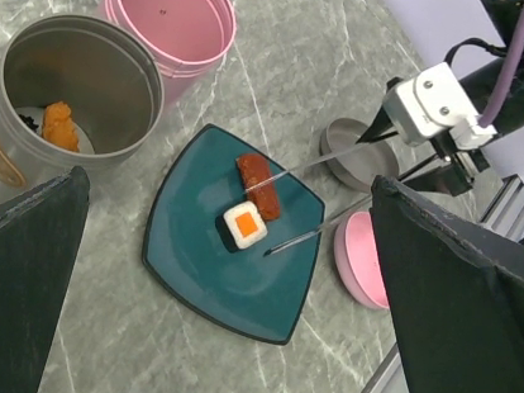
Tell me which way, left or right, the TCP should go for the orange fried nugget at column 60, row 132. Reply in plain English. From the hand's current position, the orange fried nugget at column 60, row 132 is to the left.
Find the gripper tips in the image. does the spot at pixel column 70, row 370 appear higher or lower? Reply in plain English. The spot at pixel column 70, row 370 is lower in the image.
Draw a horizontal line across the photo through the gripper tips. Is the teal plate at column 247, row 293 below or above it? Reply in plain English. In the photo, the teal plate at column 247, row 293 is below the gripper tips.
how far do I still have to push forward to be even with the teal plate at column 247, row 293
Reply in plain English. The remaining forward travel before the fingers are even with the teal plate at column 247, row 293 is 9.8 centimetres.
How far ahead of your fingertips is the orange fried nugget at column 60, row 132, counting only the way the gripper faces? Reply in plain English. Along the tool axis, the orange fried nugget at column 60, row 132 sits beyond the tool tip by 16.9 centimetres.
